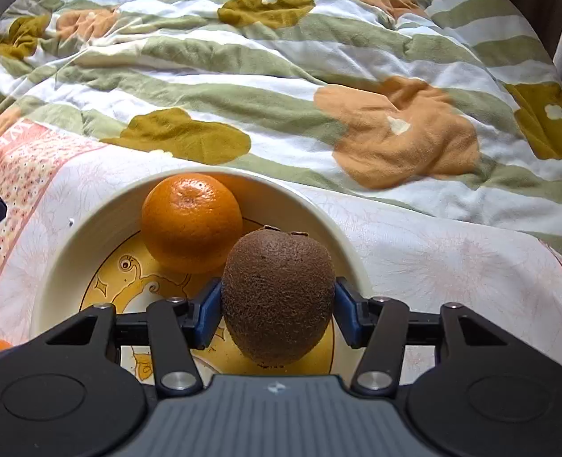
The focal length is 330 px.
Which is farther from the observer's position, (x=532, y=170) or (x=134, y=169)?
(x=532, y=170)

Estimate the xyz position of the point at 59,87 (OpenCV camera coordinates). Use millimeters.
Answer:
(-577, -356, 669)

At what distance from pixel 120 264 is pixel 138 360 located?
0.069 metres

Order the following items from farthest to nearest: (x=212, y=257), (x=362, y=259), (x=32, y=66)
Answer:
(x=32, y=66), (x=362, y=259), (x=212, y=257)

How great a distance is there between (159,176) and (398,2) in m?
0.858

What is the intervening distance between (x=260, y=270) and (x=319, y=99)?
1.505 feet

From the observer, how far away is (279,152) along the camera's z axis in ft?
1.583

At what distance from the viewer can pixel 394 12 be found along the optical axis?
26.87 inches

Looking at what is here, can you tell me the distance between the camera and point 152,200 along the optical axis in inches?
7.11

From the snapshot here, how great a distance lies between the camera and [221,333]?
18.5cm

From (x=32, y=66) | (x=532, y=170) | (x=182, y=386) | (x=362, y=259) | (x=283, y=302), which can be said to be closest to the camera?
(x=182, y=386)

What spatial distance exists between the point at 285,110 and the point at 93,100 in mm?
450

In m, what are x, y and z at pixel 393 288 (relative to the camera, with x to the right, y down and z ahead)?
(0.070, 0.038, 0.199)

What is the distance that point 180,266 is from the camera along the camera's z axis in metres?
0.182

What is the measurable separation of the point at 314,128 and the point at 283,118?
2.07 inches

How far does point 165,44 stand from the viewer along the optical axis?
2.060 feet

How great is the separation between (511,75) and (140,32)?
3.028ft

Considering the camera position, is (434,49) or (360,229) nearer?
(360,229)

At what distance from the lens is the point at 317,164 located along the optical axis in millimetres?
467

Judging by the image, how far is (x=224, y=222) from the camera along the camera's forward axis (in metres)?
0.178

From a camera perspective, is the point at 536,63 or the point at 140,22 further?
the point at 140,22

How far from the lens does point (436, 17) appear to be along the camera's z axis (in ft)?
2.283

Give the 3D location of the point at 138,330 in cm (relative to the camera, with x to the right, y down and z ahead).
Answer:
(-4.1, 3.1, 8.9)
